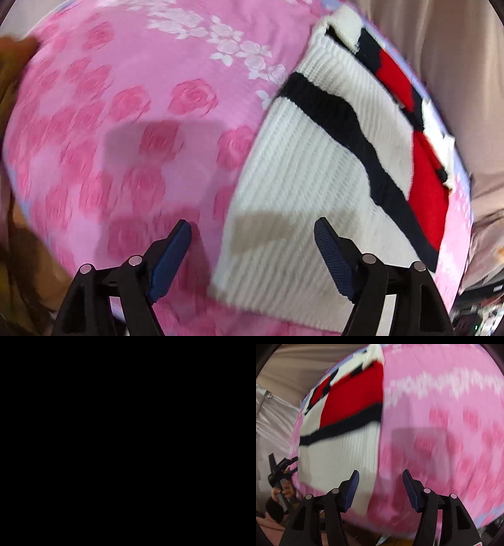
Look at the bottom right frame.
Estimate the distance between the camera and the sweater at (343, 443). (in cm) Format: JSON Answer: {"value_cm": 20.1}
how far away is the sweater at (343, 443) from point (403, 502)
(in cm) Format: JSON Answer: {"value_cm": 16.9}
What's the z-distance of point (418, 466) from the camera? (in cm) Format: JSON Answer: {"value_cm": 13.4}
Estimate the distance between the camera and point (337, 471). (in cm) Format: JSON Answer: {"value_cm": 20.5}
Say whether point (335, 426) is located less than 30 centimeters from the camera that shot this. Format: JSON Answer: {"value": true}
